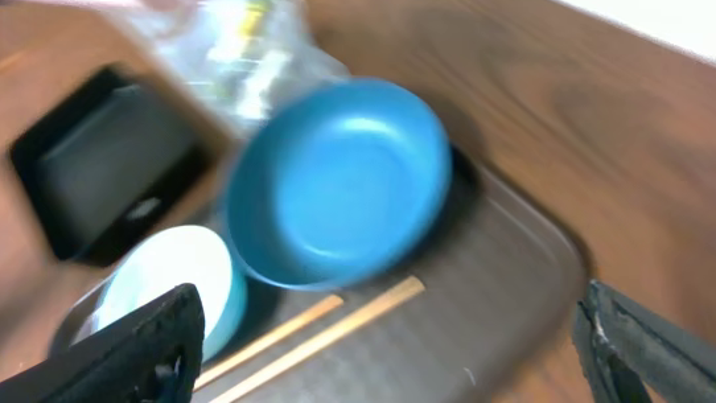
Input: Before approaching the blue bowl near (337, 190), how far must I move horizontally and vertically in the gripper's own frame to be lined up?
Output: left by 44 millimeters, then down by 122 millimeters
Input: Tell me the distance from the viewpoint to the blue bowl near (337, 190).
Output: about 408 millimeters
